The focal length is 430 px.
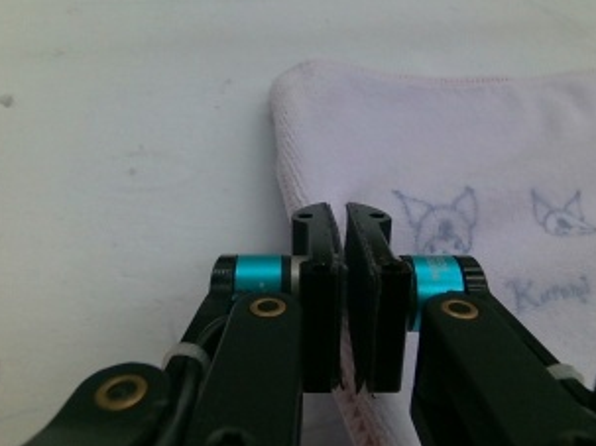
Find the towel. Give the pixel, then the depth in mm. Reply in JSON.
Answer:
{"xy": [508, 152], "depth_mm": 188}

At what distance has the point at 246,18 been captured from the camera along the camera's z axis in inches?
8.51

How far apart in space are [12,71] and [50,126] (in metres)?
0.04

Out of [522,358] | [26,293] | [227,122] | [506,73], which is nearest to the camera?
[522,358]

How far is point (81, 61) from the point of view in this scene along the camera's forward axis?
0.17 m

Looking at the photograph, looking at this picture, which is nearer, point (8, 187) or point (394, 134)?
point (8, 187)

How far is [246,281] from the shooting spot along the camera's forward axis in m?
0.08

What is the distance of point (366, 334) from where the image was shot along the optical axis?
84mm

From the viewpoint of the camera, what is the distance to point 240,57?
19.6 cm

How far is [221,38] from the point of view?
0.662ft

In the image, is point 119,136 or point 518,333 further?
point 119,136

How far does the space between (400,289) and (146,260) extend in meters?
0.08

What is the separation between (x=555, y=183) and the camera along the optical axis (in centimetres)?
18.1

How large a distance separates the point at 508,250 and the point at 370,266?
0.315 ft

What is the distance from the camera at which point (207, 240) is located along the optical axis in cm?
13.7

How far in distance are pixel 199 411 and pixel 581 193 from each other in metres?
0.19

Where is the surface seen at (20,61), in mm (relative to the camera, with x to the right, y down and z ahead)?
(-111, -65, 169)

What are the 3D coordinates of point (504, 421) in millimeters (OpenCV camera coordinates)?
(24, 23, 50)
